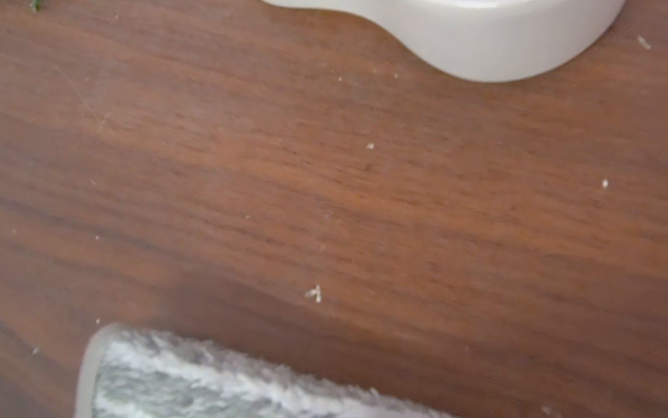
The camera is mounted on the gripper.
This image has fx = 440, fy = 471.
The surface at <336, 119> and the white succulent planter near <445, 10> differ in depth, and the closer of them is the white succulent planter near <445, 10>.
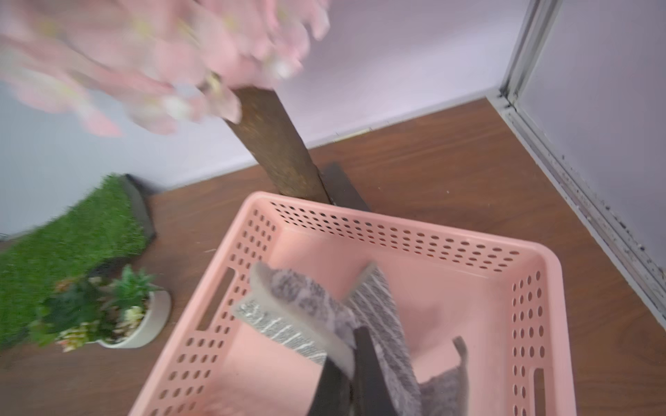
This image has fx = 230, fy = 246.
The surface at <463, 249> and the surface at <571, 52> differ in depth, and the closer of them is the surface at <463, 249>.
